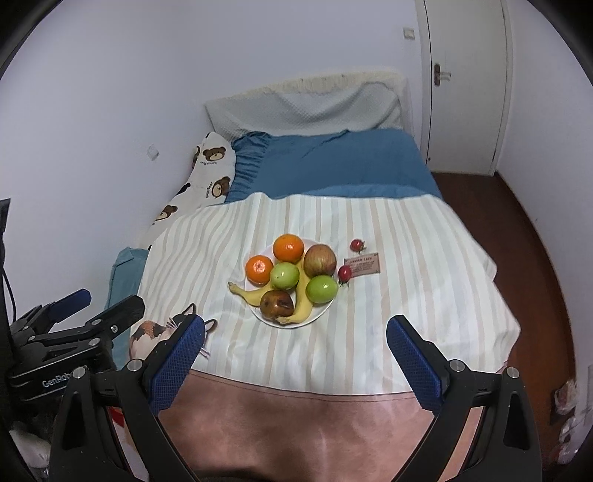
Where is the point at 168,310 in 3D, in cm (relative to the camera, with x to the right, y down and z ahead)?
(-29.4, 13.8, 46.6)

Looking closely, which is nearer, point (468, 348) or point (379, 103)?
point (468, 348)

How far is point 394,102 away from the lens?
4.039 ft

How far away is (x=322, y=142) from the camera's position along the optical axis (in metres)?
1.42

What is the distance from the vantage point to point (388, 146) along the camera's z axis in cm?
124.5

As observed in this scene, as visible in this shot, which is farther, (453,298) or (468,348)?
(453,298)

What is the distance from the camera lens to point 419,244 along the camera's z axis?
42.1 centimetres

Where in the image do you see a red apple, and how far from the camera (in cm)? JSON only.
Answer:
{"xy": [320, 260], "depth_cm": 43.2}

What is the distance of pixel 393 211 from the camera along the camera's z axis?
52.7cm

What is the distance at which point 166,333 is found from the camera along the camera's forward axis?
1.409 ft

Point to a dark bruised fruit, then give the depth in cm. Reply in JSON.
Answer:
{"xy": [276, 304], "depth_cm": 41.1}

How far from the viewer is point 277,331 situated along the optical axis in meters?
0.43

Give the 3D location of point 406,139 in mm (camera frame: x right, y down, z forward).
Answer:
(733, -731, 1255)

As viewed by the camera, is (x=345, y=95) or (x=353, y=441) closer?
(x=353, y=441)

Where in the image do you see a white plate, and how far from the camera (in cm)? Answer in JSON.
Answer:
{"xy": [317, 313], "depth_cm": 42.8}

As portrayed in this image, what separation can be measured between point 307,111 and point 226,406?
168.7cm

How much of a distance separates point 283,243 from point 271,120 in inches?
55.86

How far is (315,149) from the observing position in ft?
4.50

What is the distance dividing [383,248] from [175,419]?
0.56 metres

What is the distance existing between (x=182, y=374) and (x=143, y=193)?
1.27 m
